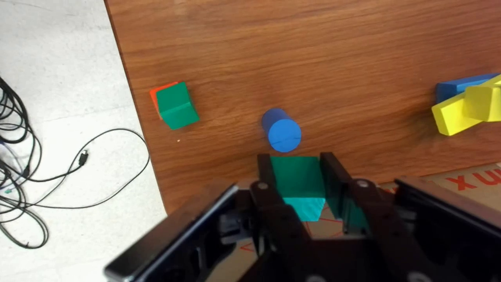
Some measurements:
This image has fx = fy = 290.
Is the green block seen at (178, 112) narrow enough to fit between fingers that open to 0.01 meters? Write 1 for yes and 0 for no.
0
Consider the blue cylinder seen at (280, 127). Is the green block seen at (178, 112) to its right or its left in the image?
left
